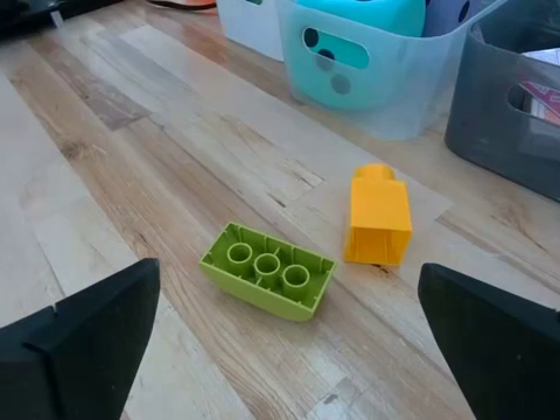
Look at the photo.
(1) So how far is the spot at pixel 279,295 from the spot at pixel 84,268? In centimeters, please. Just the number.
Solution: 12.4
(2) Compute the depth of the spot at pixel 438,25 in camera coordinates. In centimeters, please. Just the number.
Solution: 32.7
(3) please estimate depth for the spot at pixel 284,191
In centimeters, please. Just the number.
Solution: 26.1
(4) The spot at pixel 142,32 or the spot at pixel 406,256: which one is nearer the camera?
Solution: spot at pixel 406,256
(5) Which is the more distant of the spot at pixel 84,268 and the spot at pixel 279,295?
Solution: spot at pixel 84,268
